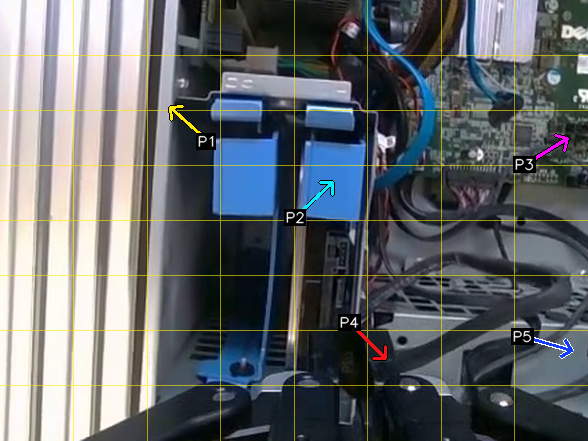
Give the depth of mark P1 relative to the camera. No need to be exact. About 169 mm
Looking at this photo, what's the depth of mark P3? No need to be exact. About 310 mm
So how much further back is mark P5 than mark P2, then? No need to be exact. About 64 mm
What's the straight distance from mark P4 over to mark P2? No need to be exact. About 65 mm
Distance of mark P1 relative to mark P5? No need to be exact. About 208 mm
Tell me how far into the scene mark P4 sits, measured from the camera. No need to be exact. About 139 mm
